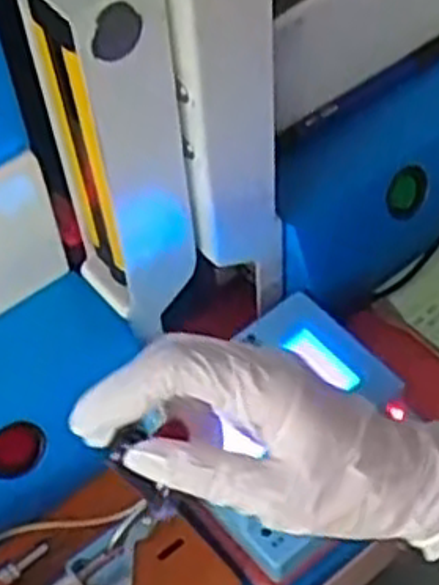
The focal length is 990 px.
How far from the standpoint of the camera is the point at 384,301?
0.514 metres

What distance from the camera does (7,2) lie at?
356 mm

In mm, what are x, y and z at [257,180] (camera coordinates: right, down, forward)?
(17, -48, 441)

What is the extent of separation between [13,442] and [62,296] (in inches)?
2.79

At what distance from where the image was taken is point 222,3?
0.355 metres

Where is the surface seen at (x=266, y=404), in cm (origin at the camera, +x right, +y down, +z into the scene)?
(1.7, 4.1, 35.8)

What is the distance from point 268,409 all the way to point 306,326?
4.62 inches

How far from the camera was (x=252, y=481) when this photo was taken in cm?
36.2

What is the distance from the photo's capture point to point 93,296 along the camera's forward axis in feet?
1.498

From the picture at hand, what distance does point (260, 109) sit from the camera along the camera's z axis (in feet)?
1.358

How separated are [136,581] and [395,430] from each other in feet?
0.477

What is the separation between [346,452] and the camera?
1.190ft

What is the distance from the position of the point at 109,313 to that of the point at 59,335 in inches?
0.96

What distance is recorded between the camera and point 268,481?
362 mm

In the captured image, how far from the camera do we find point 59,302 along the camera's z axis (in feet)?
1.501

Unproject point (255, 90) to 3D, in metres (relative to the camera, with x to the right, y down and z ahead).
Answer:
(0.015, -0.079, 0.403)
